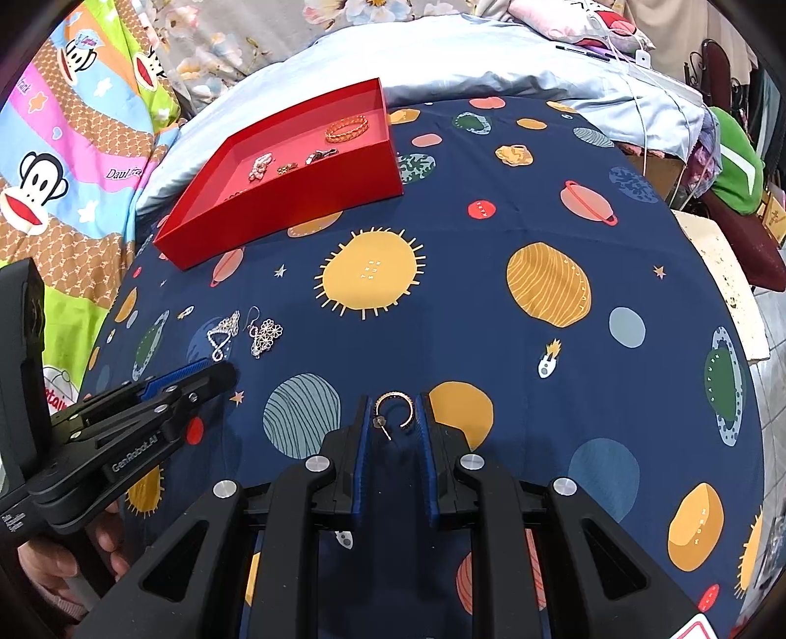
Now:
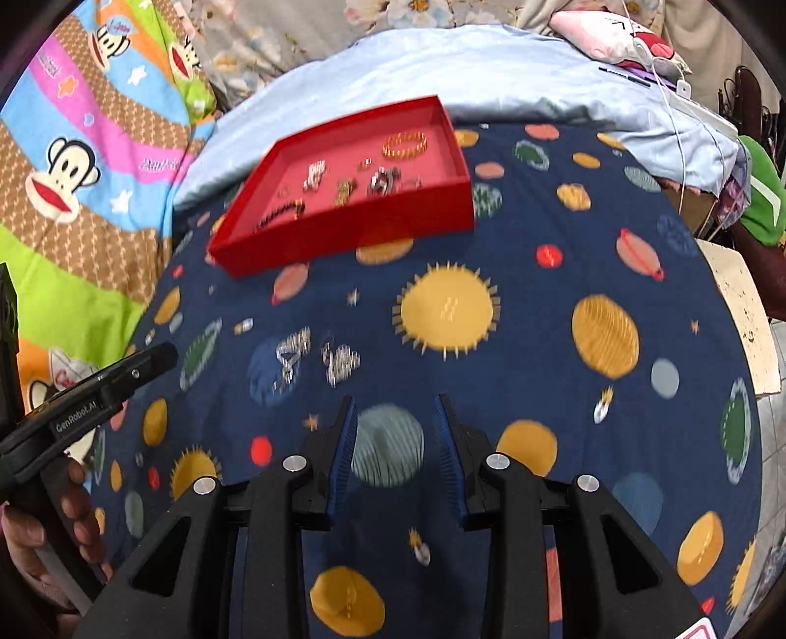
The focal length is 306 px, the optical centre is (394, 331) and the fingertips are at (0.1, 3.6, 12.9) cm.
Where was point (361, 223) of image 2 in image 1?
[289, 199]
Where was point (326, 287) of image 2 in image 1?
[258, 265]
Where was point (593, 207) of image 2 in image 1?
[535, 162]
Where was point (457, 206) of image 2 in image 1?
[380, 170]
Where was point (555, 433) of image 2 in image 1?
[491, 394]
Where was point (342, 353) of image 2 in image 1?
[267, 327]
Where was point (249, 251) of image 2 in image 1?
[190, 239]
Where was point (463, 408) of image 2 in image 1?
[383, 370]
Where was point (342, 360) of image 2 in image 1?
[265, 334]
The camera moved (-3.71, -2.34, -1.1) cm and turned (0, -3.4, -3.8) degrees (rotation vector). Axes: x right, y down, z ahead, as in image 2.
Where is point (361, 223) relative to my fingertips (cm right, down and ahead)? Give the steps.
Match in image 1: (289, 199)
Lens distortion: too large to triangulate
Depth by eye ~ 22.4 cm
Right of the camera ~ -2.6 cm
Down from the camera ~ -8.3 cm
Offset = (right, down, depth) - fingertips = (-2.6, -8.3, 22.4) - (0.1, 3.6, 12.9) = (-2.7, -11.9, 9.5) cm
Between the fingers? no
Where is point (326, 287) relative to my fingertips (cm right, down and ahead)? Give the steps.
Match in image 1: (258, 265)
Lens distortion: too large to triangulate
Depth by eye ~ 23.8 cm
Right of the camera = (x - centre x) * depth / focal length = (326 - 394) * 23.8 / 306 = -5.3 cm
Down from the camera = (y - centre y) * depth / focal length = (287 - 331) * 23.8 / 306 = -3.4 cm
Offset = (right, down, depth) - fingertips = (-5.3, -3.4, 23.8) - (0.1, 3.6, 12.9) = (-5.4, -7.0, 10.9) cm
Between the fingers? no
